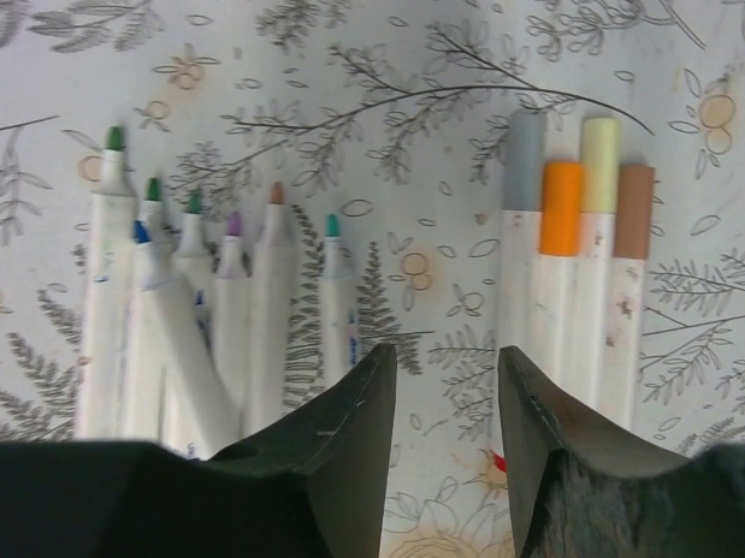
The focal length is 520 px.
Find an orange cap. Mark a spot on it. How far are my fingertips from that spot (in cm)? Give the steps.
Where the fingertips would meet: pixel (447, 358), depth ≈ 14.9 cm
Orange cap: pixel (563, 173), depth ≈ 16.9 cm
Forward = object depth - fingertip depth = 16.9 - 14.9 = 2.0 cm
Right of the fingertips ≈ 3.8 cm
Down from the fingertips ≈ -5.8 cm
Distance = √(forward² + right² + down²) = √(2.0² + 3.8² + (-5.8)²) = 7.2 cm
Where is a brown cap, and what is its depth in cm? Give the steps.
Location: (634, 174)
Edges: (631, 257), (637, 165)
Apparent size = √((637 - 631)² + (257 - 165)²) = 92 px
Real size ≈ 3.1 cm
Distance from the camera = focal length × real size / apparent size = 520 × 3.1 / 92 = 17.5 cm
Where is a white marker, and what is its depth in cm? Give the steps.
Location: (113, 199)
Edges: (90, 281), (129, 284)
Apparent size = √((129 - 90)² + (284 - 281)²) = 39 px
Real size ≈ 1.2 cm
Distance from the camera = focal length × real size / apparent size = 520 × 1.2 / 39 = 16.0 cm
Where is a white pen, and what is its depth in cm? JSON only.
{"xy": [337, 283], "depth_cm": 17.0}
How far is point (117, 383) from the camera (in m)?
0.167
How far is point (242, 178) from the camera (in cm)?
16.9
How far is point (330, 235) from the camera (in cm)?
16.9
